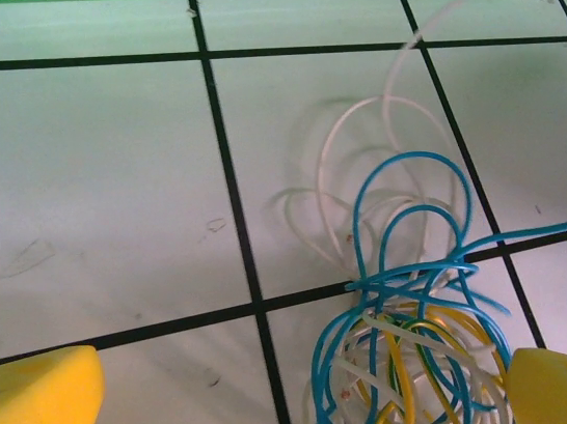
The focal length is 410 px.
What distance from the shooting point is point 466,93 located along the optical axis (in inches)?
7.21

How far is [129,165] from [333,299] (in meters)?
0.083

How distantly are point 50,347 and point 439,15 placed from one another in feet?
0.695

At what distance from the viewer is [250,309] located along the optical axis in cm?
13.3

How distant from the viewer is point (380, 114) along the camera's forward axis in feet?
0.557

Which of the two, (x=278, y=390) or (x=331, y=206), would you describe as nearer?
(x=278, y=390)

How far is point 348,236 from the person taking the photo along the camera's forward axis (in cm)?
14.8

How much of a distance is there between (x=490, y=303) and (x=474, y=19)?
0.141 meters

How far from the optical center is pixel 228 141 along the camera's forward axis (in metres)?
0.152

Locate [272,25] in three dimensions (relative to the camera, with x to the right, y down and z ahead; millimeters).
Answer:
(-5, -79, 174)

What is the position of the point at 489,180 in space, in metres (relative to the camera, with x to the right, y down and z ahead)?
(0.087, -0.013, 0.169)

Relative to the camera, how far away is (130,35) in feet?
0.522

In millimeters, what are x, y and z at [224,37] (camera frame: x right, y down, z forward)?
(-24, -70, 167)

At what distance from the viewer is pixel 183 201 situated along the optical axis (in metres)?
0.141

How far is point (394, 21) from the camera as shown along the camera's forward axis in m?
0.190

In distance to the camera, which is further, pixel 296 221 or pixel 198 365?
pixel 296 221

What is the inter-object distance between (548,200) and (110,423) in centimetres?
18.4

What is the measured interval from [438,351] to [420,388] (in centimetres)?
2.0

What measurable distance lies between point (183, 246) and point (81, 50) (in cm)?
8.4

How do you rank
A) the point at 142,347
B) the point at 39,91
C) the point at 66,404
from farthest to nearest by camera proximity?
the point at 39,91 > the point at 142,347 > the point at 66,404

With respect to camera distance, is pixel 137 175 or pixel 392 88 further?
pixel 392 88

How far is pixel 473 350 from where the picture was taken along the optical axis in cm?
13.8

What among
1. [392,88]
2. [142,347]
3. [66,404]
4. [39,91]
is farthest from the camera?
[392,88]
